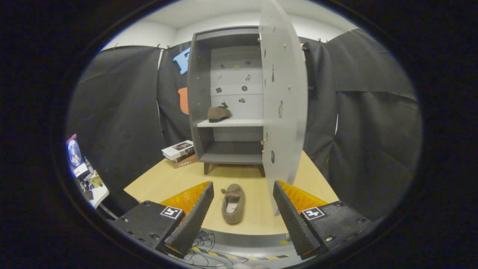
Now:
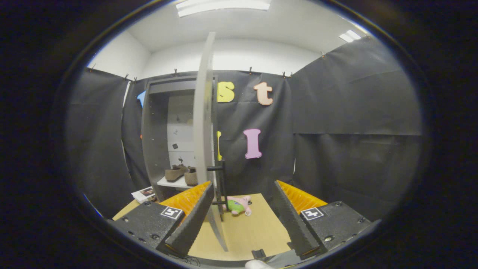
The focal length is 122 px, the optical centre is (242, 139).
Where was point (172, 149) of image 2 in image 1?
[215, 93]
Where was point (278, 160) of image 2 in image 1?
[322, 116]
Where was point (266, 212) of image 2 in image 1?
[311, 167]
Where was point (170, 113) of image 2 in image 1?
[213, 61]
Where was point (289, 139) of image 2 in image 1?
[333, 97]
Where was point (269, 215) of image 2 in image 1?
[314, 169]
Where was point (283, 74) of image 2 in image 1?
[319, 40]
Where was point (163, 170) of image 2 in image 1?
[204, 113]
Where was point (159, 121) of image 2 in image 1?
[204, 67]
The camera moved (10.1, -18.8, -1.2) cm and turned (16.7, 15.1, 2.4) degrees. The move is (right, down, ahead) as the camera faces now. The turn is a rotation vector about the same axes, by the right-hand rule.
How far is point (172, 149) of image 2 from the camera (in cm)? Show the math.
In image 1: (215, 93)
Lens distortion: too large to triangulate
Depth by eye ≈ 76.5 cm
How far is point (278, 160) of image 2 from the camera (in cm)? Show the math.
In image 1: (322, 116)
Lens distortion: too large to triangulate
Depth by eye ≈ 108.9 cm
